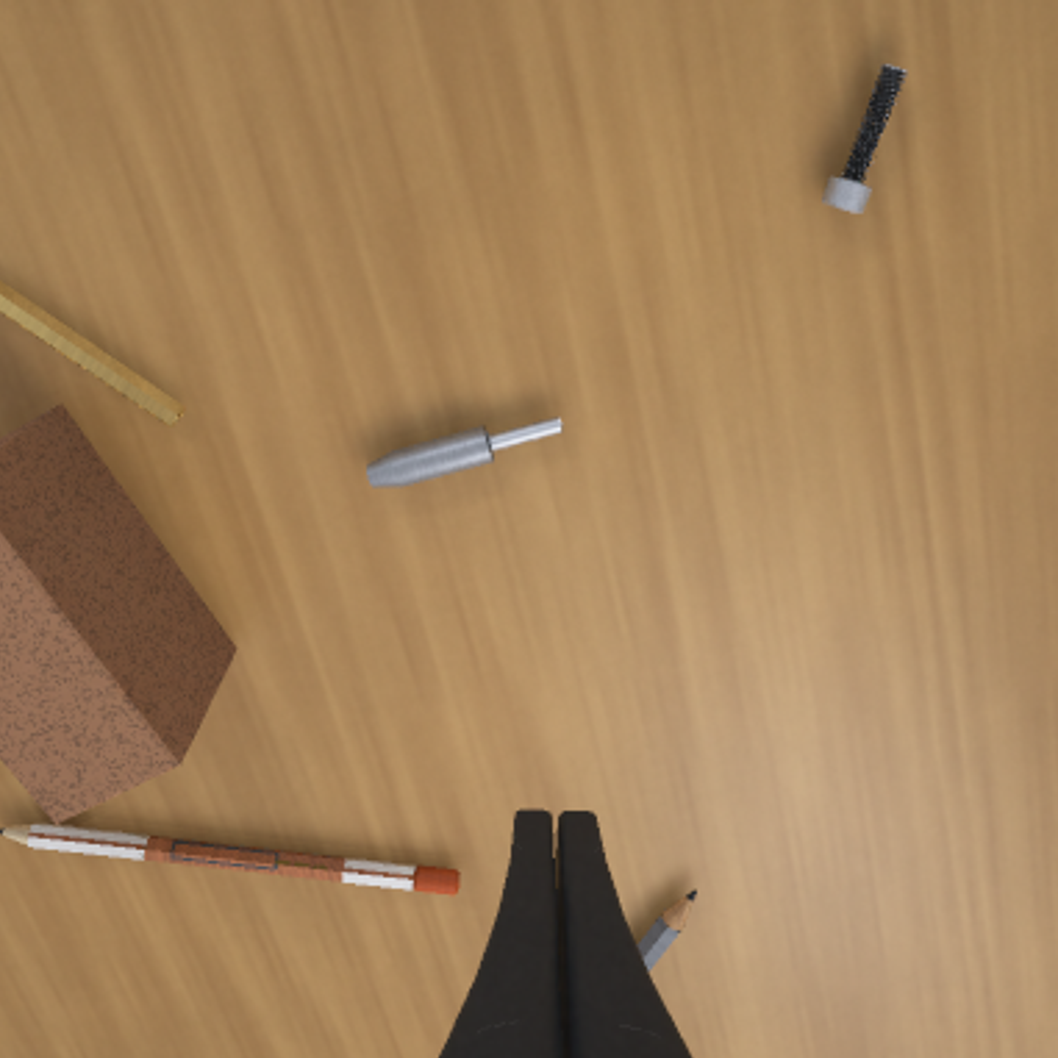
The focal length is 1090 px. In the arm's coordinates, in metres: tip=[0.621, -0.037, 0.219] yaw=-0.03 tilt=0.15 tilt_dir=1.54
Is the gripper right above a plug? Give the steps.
Plug: pixel (451, 454)
Where the gripper would land: (535, 444)
Error right in the image ≈ -0.020 m
Error up in the image ≈ -0.001 m
Image right, in the arm's axes = (cos(yaw), sin(yaw)) = (cos(-0.03), sin(-0.03)) = (1.000, -0.030)
Image up, in the arm's axes = (-sin(yaw), cos(yaw)) = (0.030, 1.000)
Move = error right × image right + error up × image up = -0.020 × (1.000, -0.030) + (-0.001) × (0.030, 1.000) = (-0.020, 0.000) m
Goal = tip + move = (0.621, -0.037) + (-0.020, 0.000) = (0.601, -0.037) m
Length of the move = √((-0.020)² + 0.000²) = 0.02000 m
Lined up (within 0.02 m)? 0.02000 ≥ 0.02, so no
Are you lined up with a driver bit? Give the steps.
Driver bit: pixel (81, 351)
Where the gripper would land: (535, 444)
Error right in the image ≈ -0.105 m
Error up in the image ≈ 0.021 m
Image right, in the arm's axes = (cos(yaw), sin(yaw)) = (cos(-0.03), sin(-0.03)) = (1.000, -0.030)
Image up, in the arm's axes = (-sin(yaw), cos(yaw)) = (0.030, 1.000)
Move = error right × image right + error up × image up = -0.105 × (1.000, -0.030) + 0.021 × (0.030, 1.000) = (-0.104, 0.024) m
Goal = tip + move = (0.621, -0.037) + (-0.104, 0.024) = (0.517, -0.013) m
Length of the move = √((-0.104)² + 0.024²) = 0.107 m
Lined up (within 0.02 m)? 0.107 ≥ 0.02, so no
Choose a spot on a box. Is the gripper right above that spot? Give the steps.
Box: pixel (45, 615)
Where the gripper would land: (535, 444)
Error right in the image ≈ -0.099 m
Error up in the image ≈ -0.022 m
Image right, in the arm's axes = (cos(yaw), sin(yaw)) = (cos(-0.03), sin(-0.03)) = (1.000, -0.030)
Image up, in the arm's axes = (-sin(yaw), cos(yaw)) = (0.030, 1.000)
Move = error right × image right + error up × image up = -0.099 × (1.000, -0.030) + (-0.022) × (0.030, 1.000) = (-0.100, -0.019) m
Goal = tip + move = (0.621, -0.037) + (-0.100, -0.019) = (0.521, -0.056) m
Length of the move = √((-0.100)² + (-0.019)²) = 0.102 m
Lined up (within 0.02 m)? 0.102 ≥ 0.02, so no
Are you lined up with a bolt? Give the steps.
Bolt: pixel (862, 156)
Where the gripper would land: (535, 444)
Error right in the image ≈ 0.067 m
Error up in the image ≈ 0.068 m
Image right, in the arm's axes = (cos(yaw), sin(yaw)) = (cos(-0.03), sin(-0.03)) = (1.000, -0.030)
Image up, in the arm's axes = (-sin(yaw), cos(yaw)) = (0.030, 1.000)
Move = error right × image right + error up × image up = 0.067 × (1.000, -0.030) + 0.068 × (0.030, 1.000) = (0.069, 0.066) m
Goal = tip + move = (0.621, -0.037) + (0.069, 0.066) = (0.690, 0.029) m
Length of the move = √(0.069² + 0.066²) = 0.095 m
Lined up (within 0.02 m)? 0.095 ≥ 0.02, so no
